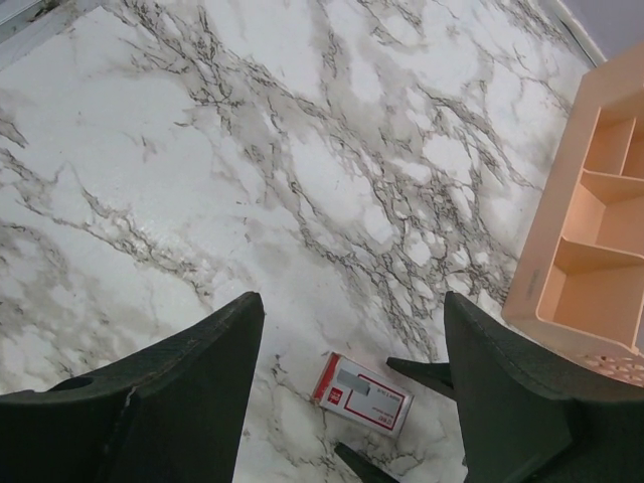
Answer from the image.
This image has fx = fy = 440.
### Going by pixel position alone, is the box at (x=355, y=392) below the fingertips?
Yes

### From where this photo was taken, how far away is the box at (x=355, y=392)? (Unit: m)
Approximately 0.314 m

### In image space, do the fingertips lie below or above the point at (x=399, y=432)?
Above

